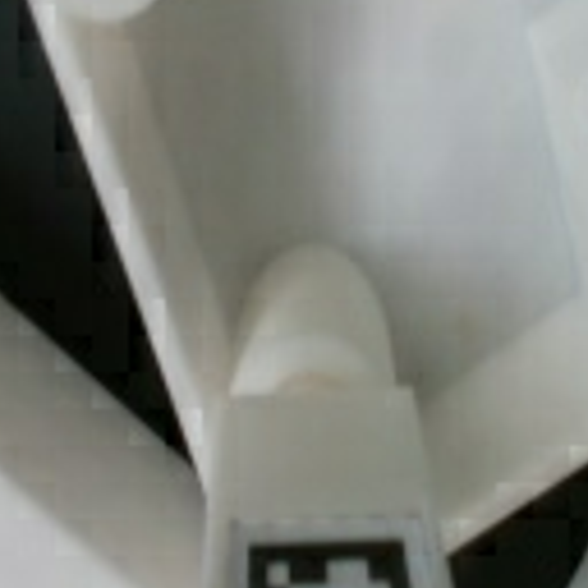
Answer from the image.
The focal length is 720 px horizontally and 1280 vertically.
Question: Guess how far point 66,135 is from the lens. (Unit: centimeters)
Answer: 14.2 centimeters

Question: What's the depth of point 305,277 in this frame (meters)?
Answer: 0.133 meters

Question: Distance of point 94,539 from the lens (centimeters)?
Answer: 12.8 centimeters

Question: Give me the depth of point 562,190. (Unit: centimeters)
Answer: 13.7 centimeters

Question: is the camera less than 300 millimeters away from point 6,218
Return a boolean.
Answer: true

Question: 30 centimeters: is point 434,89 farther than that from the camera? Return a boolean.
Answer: false

